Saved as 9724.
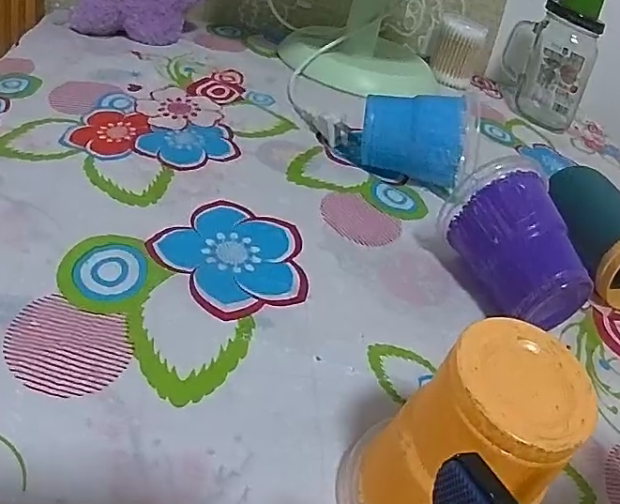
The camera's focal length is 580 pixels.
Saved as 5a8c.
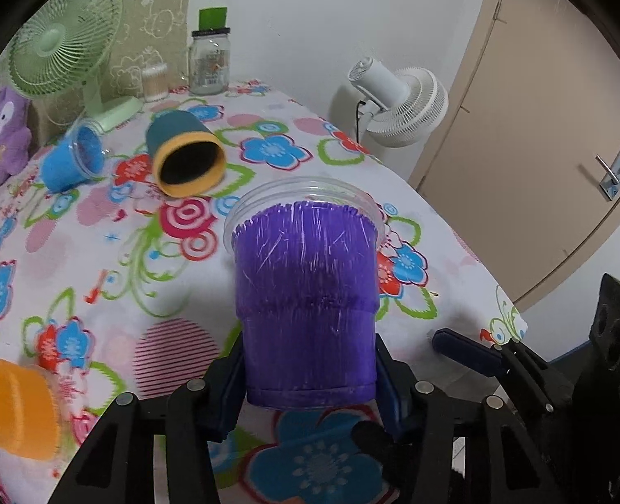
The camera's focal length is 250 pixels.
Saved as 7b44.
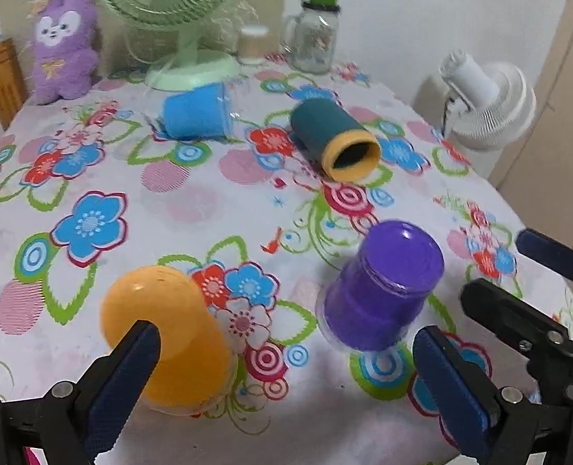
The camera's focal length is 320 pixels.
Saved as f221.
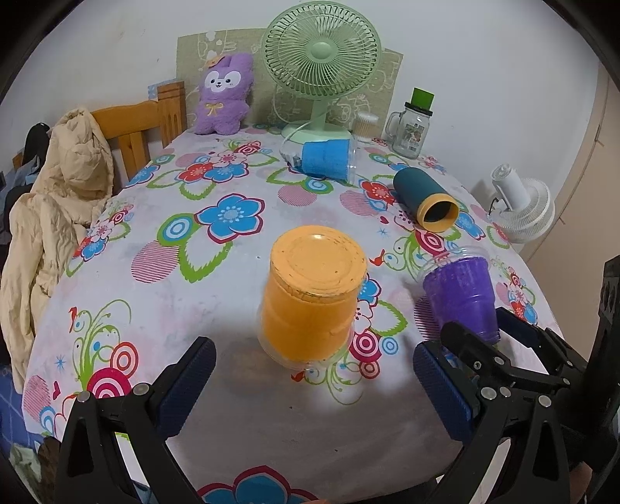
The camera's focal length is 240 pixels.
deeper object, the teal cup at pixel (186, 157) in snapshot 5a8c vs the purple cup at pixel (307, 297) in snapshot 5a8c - The teal cup
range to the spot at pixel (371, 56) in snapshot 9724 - 58.5 cm
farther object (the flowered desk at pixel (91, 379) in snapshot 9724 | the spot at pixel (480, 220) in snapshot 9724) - The spot at pixel (480, 220) in snapshot 9724
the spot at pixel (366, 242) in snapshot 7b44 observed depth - 17.7 cm
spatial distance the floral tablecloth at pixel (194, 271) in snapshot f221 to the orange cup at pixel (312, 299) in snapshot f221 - 14.6 cm
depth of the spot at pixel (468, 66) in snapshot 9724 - 64.3 cm
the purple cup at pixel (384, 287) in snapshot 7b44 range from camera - 16.6 cm
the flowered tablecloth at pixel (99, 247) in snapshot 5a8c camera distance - 15.9 cm
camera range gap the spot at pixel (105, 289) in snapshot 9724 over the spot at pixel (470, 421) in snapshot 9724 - 10.8 cm
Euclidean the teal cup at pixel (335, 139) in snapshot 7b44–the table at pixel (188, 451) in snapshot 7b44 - 29.1 cm
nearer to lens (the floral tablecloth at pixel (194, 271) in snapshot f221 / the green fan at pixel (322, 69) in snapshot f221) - The floral tablecloth
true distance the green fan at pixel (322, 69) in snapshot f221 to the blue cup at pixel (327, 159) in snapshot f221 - 19.3 cm
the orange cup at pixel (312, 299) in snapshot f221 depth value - 11.4 cm
